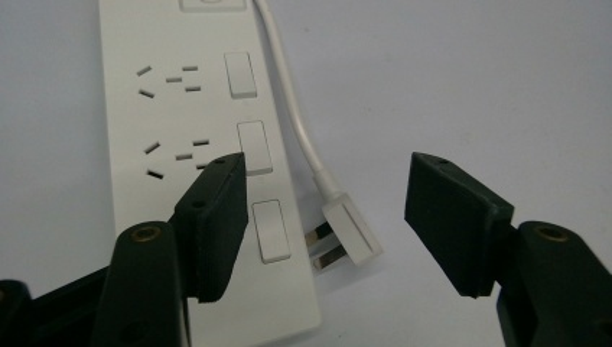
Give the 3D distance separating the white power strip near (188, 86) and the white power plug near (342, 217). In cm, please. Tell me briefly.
Best guess: 10.7cm.

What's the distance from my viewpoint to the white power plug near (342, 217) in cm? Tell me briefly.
It's about 15.5cm away.

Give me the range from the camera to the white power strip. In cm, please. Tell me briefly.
Its depth is about 16.7cm.

